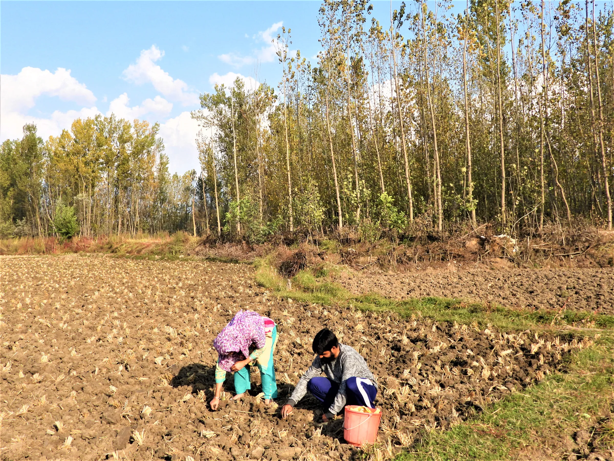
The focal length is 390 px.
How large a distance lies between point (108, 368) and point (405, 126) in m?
17.0

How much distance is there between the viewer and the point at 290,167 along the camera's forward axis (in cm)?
2388

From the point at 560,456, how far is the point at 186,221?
43.0 meters

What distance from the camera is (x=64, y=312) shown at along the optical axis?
8953 millimetres

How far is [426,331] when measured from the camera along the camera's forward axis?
6.84 metres

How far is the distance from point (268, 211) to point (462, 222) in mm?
14580

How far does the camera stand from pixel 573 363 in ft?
15.9

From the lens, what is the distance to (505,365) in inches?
202

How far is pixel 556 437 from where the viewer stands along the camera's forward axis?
3.43 m

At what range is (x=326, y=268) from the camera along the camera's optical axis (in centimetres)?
1247

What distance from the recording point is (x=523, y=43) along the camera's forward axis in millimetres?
16375

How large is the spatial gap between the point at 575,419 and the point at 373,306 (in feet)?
17.6

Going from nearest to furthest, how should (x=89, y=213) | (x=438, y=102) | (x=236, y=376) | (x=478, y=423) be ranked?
(x=478, y=423) → (x=236, y=376) → (x=438, y=102) → (x=89, y=213)

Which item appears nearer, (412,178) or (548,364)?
(548,364)

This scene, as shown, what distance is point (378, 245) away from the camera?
14688 millimetres

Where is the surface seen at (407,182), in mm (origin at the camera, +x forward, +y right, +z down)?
(15766, 4017, -1934)

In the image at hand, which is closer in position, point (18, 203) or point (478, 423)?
point (478, 423)

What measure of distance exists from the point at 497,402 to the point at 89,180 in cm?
3607

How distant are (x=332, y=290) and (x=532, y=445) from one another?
7616 mm

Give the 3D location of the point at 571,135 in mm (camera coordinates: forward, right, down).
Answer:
(15727, 10577, -3782)

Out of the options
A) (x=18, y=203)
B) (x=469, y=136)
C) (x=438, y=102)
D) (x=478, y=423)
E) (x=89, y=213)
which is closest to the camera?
(x=478, y=423)

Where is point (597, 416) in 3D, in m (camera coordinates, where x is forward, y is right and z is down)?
(3.67, 2.71, 1.73)

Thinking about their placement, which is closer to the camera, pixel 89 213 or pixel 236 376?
pixel 236 376
